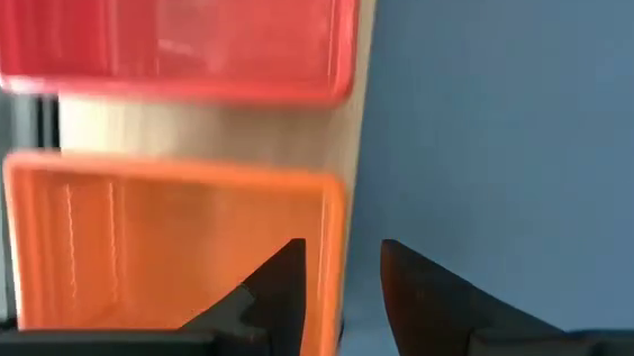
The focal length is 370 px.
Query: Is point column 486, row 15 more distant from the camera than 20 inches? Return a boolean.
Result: False
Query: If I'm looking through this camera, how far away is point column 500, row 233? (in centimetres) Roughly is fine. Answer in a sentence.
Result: Point column 500, row 233 is at a depth of 25 centimetres.
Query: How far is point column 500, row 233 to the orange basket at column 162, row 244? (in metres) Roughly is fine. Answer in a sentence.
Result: The distance separating point column 500, row 233 and the orange basket at column 162, row 244 is roughly 0.23 metres.
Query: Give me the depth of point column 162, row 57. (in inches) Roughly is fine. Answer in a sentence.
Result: Point column 162, row 57 is at a depth of 9 inches.
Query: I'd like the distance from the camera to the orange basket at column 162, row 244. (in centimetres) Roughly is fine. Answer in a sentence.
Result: The z-distance from the camera to the orange basket at column 162, row 244 is 25 centimetres.
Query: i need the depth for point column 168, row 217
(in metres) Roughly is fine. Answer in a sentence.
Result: The camera sees point column 168, row 217 at a depth of 0.25 metres.
